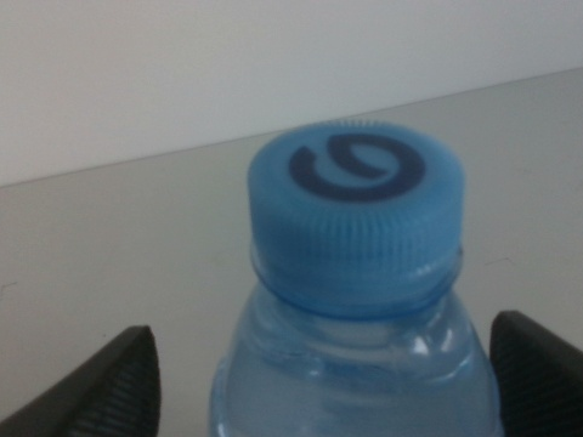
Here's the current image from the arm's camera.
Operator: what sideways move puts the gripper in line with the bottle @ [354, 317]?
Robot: right 1.9 cm
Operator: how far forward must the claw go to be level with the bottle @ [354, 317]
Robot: 14.5 cm
